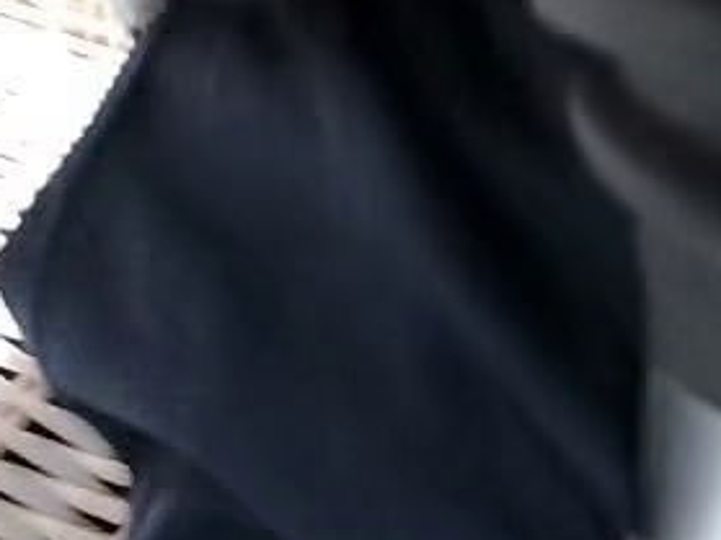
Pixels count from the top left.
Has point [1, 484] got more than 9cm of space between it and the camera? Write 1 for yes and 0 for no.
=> 1
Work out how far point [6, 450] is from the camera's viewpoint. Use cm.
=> The depth at point [6, 450] is 14.6cm.
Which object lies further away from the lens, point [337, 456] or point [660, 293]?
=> Measured from the camera, the farther of point [337, 456] and point [660, 293] is point [337, 456].
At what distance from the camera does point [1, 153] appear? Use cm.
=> The range from the camera to point [1, 153] is 19.8cm.
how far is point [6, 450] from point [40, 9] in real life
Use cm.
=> The real-world distance between point [40, 9] and point [6, 450] is approximately 13.3cm.
